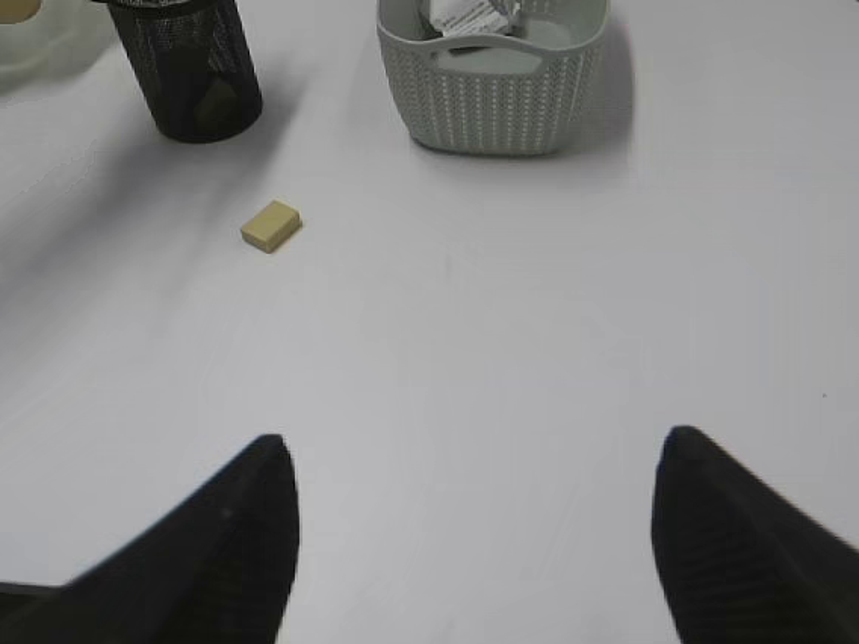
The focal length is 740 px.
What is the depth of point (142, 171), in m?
0.512
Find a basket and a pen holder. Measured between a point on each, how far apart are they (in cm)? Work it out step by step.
Basket: at (492, 83), depth ≈ 46.2 cm
Pen holder: at (189, 76), depth ≈ 49.7 cm
Gap in the image plane ≈ 20.1 cm
Depth gap = 49.7 − 46.2 = 3.5 cm
Distance = √(gap in the image plane² + depth gap²) = √(20.1² + 3.5²) = 20.4 cm
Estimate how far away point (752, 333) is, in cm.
42.4
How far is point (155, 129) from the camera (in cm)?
53.8
